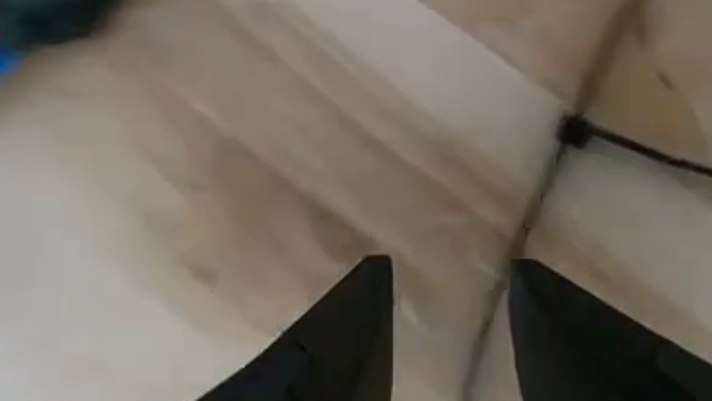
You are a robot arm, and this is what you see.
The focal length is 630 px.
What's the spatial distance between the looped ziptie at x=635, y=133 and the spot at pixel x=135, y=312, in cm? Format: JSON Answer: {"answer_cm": 11.5}
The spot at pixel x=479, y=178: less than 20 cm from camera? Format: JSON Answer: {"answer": true}
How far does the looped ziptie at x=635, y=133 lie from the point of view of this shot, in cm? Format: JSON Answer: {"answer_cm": 10.5}
